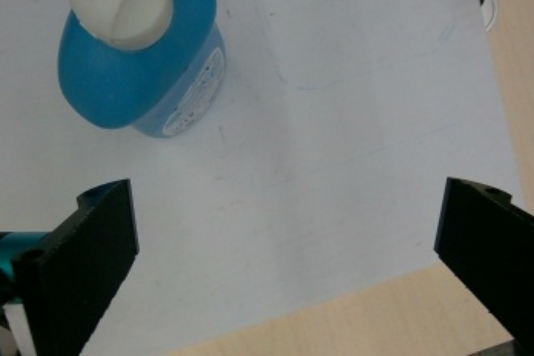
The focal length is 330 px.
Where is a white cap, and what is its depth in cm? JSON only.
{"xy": [125, 14], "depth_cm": 10.6}
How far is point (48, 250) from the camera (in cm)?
6.1
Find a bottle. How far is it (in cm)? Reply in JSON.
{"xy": [135, 40], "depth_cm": 11.5}
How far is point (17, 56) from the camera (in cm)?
28.6
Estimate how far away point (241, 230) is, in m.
0.31
